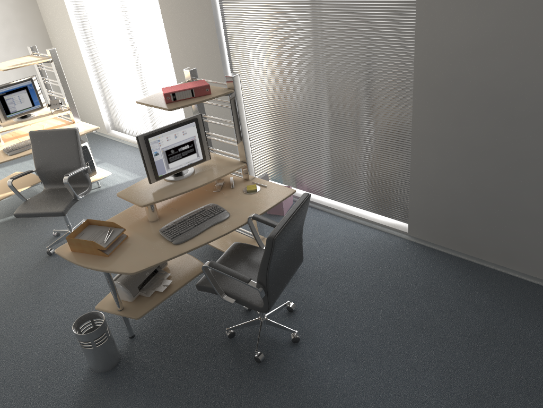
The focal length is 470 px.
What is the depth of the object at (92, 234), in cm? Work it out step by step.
Endpoints: (70, 233), (120, 235)
Actual size ~ 33.6 cm
Size in pixels = sqrt((120 - 70)**2 + (235 - 233)**2) = 50 px
Distance = focal length * actual size / size in pixels = 470 * 33.6 / 50 = 315.8 cm
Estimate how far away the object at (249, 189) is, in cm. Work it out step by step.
Endpoints: (243, 191), (260, 187)
Actual size ~ 13.5 cm
Size in pixels = sqrt((260 - 243)**2 + (191 - 187)**2) = 17 px
Distance = focal length * actual size / size in pixels = 470 * 13.5 / 17 = 373.2 cm
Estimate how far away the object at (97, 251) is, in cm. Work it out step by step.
Endpoints: (70, 249), (127, 236)
Actual size ~ 39.8 cm
Size in pixels = sqrt((127 - 70)**2 + (249 - 236)**2) = 58 px
Distance = focal length * actual size / size in pixels = 470 * 39.8 / 58 = 322.5 cm
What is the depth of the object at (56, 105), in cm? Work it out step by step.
Endpoints: (48, 106), (61, 103)
Actual size ~ 15.1 cm
Size in pixels = sqrt((61 - 48)**2 + (106 - 103)**2) = 13 px
Distance = focal length * actual size / size in pixels = 470 * 15.1 / 13 = 545.9 cm
